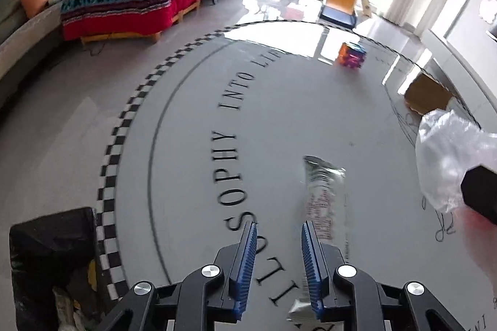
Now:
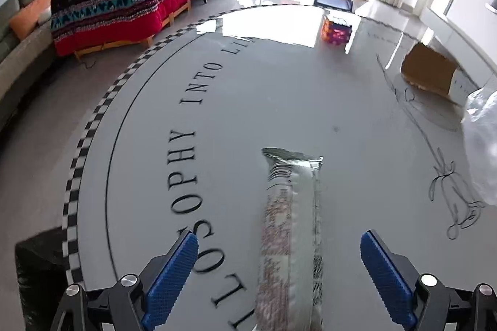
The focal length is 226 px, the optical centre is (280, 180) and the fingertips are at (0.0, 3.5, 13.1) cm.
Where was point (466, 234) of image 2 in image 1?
[450, 238]
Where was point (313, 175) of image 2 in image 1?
[343, 182]
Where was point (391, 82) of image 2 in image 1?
[395, 107]
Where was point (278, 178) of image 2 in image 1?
[319, 181]
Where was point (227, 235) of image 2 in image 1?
[269, 225]
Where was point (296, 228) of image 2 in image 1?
[334, 220]
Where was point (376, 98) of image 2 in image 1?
[382, 120]
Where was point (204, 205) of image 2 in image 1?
[248, 199]
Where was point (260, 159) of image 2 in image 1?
[296, 163]
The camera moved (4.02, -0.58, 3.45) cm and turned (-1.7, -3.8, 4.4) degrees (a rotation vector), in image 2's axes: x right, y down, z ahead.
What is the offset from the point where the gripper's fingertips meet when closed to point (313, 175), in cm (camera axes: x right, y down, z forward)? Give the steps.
Match in image 1: (343, 182)
Lens distortion: small
With the camera's turn undone = (343, 182) rotated by (1.7, 3.8, -4.4) degrees = (359, 170)
Shift in x = 359 - 313 = 46 px
Pixels from centre = 359 - 280 = 79 px
Depth = (focal length * move right - pixels from centre * move ahead) / shift = (226 * 4.02 - 79 * 3.45) / 46 = (908.52 - 272.55) / 46 = 635.97 / 46 = 13.8 cm
Right of the camera = (x - centre x) * depth / focal length = (313 - 280) * 13.8 / 226 = 2.0 cm
Down from the camera = (y - centre y) * depth / focal length = (175 - 180) * 13.8 / 226 = -0.3 cm
From the fingertips = (right, down, depth) - fingertips = (2.0, -0.3, 13.8) - (0.0, 3.5, 13.1) = (2.0, -3.8, 0.7) cm
Is that point where the fingertips would close? no
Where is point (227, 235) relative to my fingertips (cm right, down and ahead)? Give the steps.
Match in image 1: (269, 225)
Lens distortion: small
With the camera's turn undone = (269, 225) rotated by (1.7, 3.8, -4.4) degrees = (287, 218)
Shift in x = 287 - 227 = 60 px
Pixels from centre = 287 - 280 = 7 px
Depth = (focal length * move right - pixels from centre * move ahead) / shift = (226 * 4.02 - 7 * 3.45) / 60 = (908.52 - 24.15) / 60 = 884.37 / 60 = 14.7 cm
Right of the camera: about -3.7 cm
Down from the camera: about 3.7 cm
From the fingertips = (right, down, depth) - fingertips = (-3.7, 3.7, 14.7) - (0.0, 3.5, 13.1) = (-3.7, 0.2, 1.6) cm
Is that point where the fingertips would close? no
